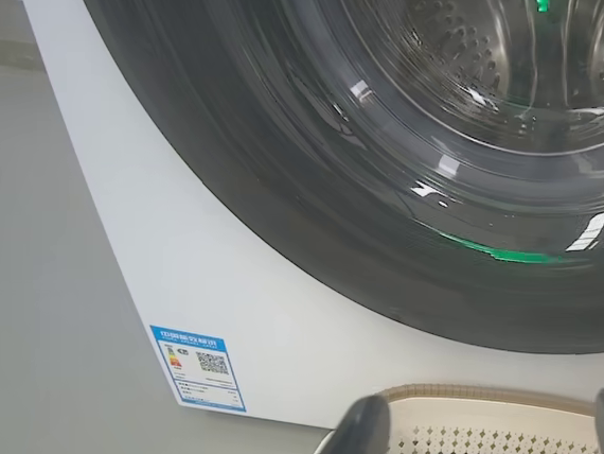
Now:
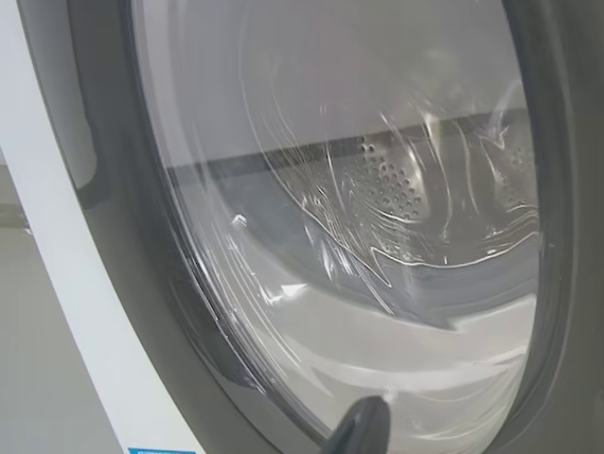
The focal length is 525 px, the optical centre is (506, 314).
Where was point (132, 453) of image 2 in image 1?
[155, 332]
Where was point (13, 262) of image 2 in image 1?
[52, 112]
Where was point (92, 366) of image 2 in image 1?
[111, 228]
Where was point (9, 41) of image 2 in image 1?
out of view
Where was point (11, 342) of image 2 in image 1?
[44, 195]
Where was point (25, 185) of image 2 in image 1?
out of view
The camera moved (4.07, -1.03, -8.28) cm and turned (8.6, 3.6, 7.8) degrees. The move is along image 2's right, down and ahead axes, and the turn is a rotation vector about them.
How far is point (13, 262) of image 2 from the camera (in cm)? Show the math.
Match in image 1: (52, 112)
Lens distortion: too large to triangulate
Depth ~ 101.9 cm
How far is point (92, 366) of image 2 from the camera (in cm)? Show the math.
Match in image 1: (111, 228)
Lens distortion: too large to triangulate
Depth ~ 45.2 cm
